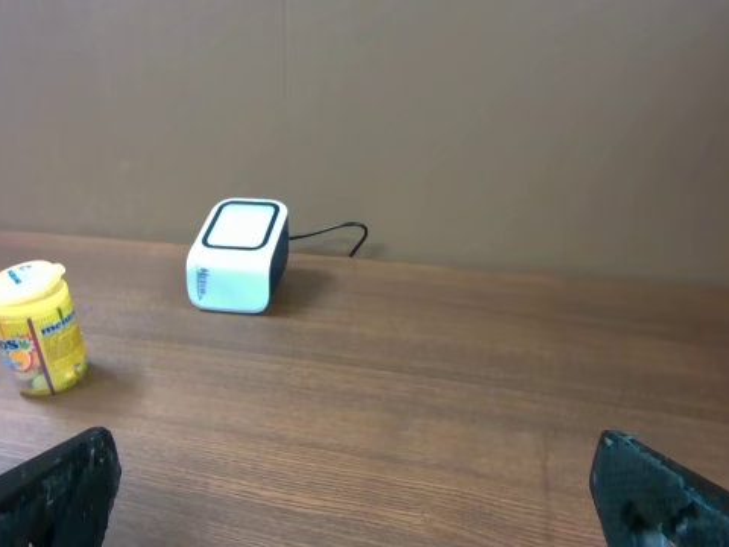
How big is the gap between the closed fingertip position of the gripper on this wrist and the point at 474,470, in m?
0.269

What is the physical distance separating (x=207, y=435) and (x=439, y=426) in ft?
0.565

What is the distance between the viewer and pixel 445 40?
538 mm

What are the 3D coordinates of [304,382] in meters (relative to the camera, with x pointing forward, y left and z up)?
(0.418, 0.051, -0.092)

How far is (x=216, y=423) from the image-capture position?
0.369 m

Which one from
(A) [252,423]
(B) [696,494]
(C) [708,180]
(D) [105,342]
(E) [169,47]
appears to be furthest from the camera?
(E) [169,47]

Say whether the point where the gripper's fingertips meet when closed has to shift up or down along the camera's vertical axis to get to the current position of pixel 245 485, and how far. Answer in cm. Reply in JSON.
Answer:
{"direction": "down", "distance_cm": 10.3}

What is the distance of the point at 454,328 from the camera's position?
499 mm

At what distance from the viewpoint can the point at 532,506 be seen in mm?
308

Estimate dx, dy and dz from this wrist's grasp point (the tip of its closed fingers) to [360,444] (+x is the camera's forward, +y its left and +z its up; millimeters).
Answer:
(258, 1, -88)

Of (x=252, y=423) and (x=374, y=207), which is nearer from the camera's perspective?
(x=252, y=423)

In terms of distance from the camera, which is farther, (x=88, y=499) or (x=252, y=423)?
(x=252, y=423)

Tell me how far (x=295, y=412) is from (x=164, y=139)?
44.2 centimetres

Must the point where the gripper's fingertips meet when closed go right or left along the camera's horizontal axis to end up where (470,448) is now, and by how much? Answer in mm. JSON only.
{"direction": "right", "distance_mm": 77}

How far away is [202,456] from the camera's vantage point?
0.339 meters

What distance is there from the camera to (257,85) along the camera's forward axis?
0.595m

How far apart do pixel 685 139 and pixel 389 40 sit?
342mm

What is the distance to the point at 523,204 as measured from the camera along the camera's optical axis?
0.601 metres

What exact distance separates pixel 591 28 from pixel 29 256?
735mm

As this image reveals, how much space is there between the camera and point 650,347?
0.474 meters

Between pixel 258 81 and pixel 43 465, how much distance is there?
23.08 inches

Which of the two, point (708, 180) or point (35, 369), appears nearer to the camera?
point (35, 369)

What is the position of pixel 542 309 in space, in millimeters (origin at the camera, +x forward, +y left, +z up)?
(538, -194, -39)

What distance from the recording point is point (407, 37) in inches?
21.40

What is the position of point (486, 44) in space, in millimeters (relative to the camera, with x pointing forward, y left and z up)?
(533, -132, 248)

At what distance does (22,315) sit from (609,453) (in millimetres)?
402

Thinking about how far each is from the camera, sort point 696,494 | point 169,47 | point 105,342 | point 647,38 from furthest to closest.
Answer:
point 169,47
point 647,38
point 105,342
point 696,494
